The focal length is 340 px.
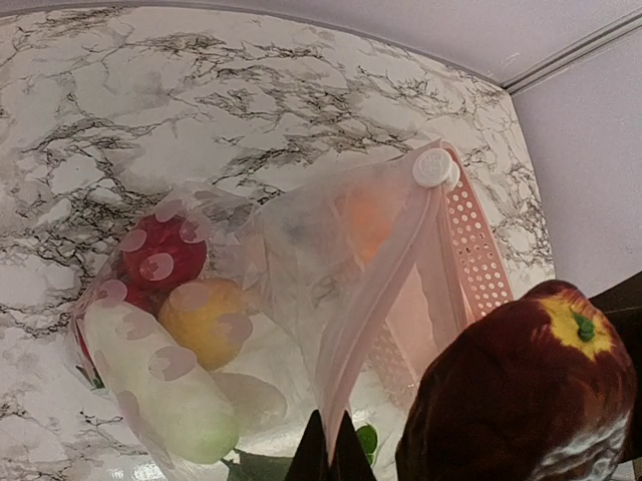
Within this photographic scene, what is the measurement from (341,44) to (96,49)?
348 mm

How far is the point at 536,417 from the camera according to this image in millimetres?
59

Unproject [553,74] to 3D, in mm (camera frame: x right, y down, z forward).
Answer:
(533, -407, 606)

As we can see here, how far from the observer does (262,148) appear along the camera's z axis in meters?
0.370

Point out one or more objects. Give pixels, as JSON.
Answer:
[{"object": "white slider", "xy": [433, 166]}]

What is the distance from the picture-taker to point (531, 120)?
686mm

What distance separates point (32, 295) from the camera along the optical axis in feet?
0.767

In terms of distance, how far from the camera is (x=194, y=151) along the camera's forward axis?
13.08 inches

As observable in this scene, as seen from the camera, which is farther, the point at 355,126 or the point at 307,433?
the point at 355,126

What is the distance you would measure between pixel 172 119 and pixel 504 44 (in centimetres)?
63.9

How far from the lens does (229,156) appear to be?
35.0 centimetres

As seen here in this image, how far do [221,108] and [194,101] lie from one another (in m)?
0.033

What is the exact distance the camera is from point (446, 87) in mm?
561

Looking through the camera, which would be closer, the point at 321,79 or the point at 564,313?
the point at 564,313

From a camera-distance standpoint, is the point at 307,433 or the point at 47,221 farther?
the point at 47,221

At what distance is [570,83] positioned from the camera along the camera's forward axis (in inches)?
22.76

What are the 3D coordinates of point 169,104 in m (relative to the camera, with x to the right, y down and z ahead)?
(-0.176, -0.158, 0.326)

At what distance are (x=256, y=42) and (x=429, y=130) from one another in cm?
29.9
